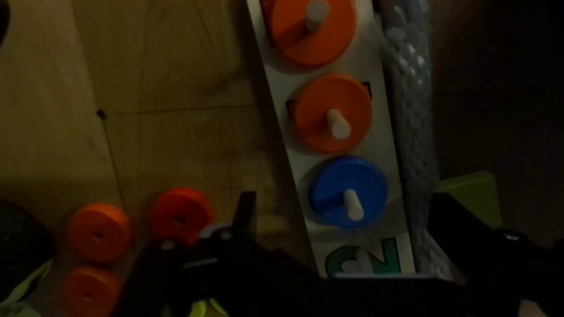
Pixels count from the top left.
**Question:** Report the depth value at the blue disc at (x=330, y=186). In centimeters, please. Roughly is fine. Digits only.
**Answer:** 16

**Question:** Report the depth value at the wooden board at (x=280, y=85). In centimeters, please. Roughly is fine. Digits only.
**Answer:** 15

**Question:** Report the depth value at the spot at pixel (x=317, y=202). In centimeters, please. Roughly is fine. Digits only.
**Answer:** 16

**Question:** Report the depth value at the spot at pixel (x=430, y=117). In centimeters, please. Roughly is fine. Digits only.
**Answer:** 15

